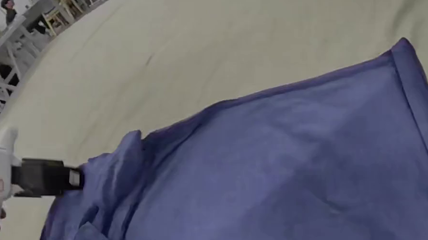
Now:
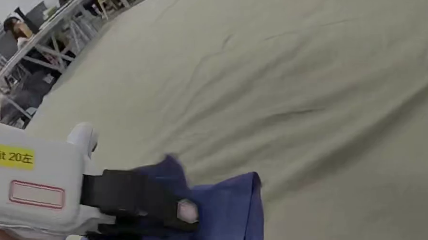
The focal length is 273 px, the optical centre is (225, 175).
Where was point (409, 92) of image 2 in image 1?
[347, 107]
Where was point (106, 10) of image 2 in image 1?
[53, 27]
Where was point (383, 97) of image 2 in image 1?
[316, 117]
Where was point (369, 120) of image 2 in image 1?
[298, 149]
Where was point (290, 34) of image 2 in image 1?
[213, 47]
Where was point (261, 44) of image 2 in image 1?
[183, 62]
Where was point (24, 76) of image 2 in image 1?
out of view
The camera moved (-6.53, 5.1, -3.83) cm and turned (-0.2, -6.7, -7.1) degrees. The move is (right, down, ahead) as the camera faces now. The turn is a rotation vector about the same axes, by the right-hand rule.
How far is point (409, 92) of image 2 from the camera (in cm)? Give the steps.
In image 1: (347, 107)
Lens distortion: too large to triangulate
Estimated depth ≈ 28.4 cm
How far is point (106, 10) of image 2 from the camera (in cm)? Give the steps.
In image 1: (53, 27)
Lens distortion: too large to triangulate
Estimated depth ≈ 435.7 cm
